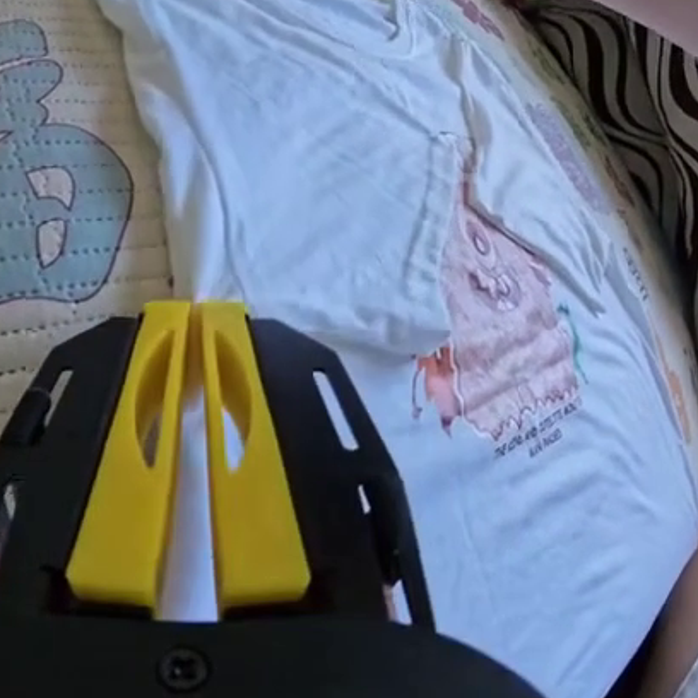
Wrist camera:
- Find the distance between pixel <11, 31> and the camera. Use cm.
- Around 15.5 cm.
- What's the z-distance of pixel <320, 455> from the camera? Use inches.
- Somewhere near 3.3 in.
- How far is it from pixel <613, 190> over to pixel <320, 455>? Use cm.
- Close to 74.9 cm.
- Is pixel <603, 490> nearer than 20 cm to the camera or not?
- no
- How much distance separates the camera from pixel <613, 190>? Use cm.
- I'd say 66.3 cm.
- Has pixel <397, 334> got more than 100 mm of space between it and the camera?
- yes
